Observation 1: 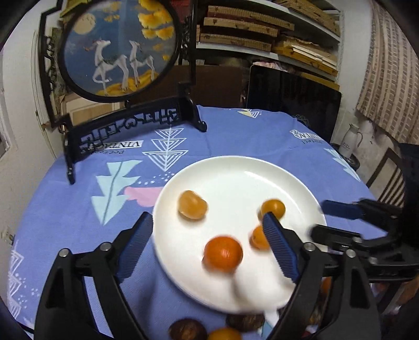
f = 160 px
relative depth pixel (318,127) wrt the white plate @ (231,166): 0.873 m
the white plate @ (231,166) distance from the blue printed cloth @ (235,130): 0.206 m
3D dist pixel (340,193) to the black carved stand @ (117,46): 0.612 m
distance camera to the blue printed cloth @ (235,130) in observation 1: 0.464 m
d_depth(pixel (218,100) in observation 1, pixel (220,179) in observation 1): 0.808 m
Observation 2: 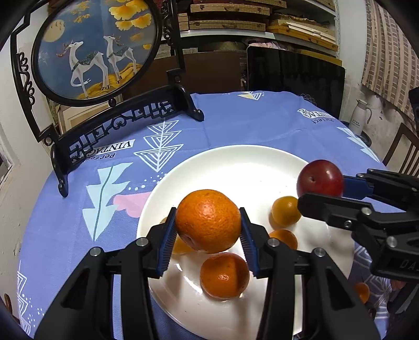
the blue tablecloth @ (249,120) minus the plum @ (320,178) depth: 0.290 m
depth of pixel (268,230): 0.174 m
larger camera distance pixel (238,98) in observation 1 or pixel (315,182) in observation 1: pixel (238,98) in observation 1
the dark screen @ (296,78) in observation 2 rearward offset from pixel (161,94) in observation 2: 0.531 m
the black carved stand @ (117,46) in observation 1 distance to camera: 0.235 m
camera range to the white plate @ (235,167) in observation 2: 0.242 m
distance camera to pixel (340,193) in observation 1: 0.279 m
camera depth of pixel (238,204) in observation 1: 0.252 m
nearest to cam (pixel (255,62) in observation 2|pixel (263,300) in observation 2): pixel (263,300) in observation 2
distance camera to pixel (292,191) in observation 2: 0.208 m
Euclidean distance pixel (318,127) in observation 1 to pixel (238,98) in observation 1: 0.789 m
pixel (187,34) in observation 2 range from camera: 0.755 m
